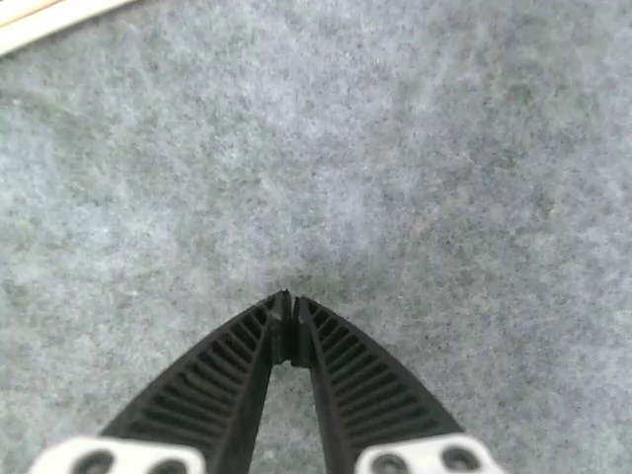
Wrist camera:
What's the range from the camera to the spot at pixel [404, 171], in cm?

12.8 cm

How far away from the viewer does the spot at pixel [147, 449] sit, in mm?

71 mm

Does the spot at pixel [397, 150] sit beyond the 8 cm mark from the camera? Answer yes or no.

yes

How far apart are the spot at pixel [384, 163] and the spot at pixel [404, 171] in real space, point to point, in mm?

6 mm

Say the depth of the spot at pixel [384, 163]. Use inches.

5.1 in

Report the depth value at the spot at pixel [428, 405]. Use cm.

8.4 cm

